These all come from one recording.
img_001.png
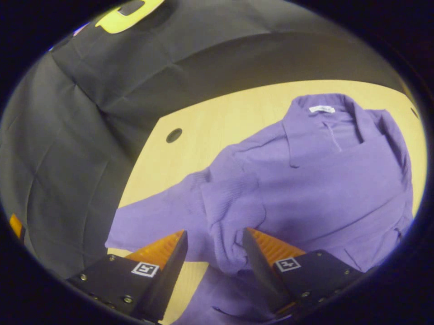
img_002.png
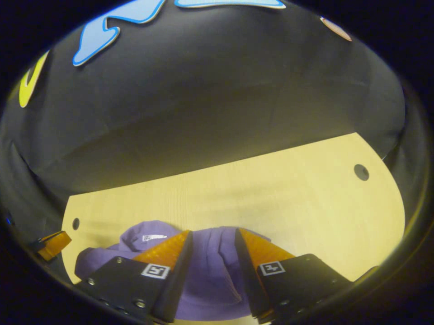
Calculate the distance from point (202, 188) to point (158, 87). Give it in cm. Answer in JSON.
{"estimate_cm": 24.1}

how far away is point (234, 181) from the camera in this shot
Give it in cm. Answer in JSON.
{"estimate_cm": 30.6}

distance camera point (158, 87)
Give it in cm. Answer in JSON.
{"estimate_cm": 18.1}

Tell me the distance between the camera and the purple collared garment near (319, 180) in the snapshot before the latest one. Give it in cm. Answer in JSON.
{"estimate_cm": 15.0}

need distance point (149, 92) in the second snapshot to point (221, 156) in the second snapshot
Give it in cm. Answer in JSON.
{"estimate_cm": 21.3}

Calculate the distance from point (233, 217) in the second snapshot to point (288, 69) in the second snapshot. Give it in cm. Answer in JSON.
{"estimate_cm": 31.4}

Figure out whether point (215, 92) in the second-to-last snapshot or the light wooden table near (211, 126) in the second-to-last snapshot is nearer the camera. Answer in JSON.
{"estimate": "light wooden table near (211, 126) in the second-to-last snapshot"}

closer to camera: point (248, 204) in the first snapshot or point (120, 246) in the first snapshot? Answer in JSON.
{"estimate": "point (248, 204) in the first snapshot"}

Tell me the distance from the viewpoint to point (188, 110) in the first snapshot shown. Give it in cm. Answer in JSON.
{"estimate_cm": 45.4}

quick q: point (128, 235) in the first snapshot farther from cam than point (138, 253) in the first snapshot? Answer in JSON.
{"estimate": true}

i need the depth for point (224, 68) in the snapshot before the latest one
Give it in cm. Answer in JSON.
{"estimate_cm": 32.5}

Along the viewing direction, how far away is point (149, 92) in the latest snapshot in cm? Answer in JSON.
{"estimate_cm": 18.3}

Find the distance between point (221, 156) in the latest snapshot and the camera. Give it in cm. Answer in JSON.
{"estimate_cm": 32.6}

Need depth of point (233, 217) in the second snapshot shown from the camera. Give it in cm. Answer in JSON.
{"estimate_cm": 24.8}

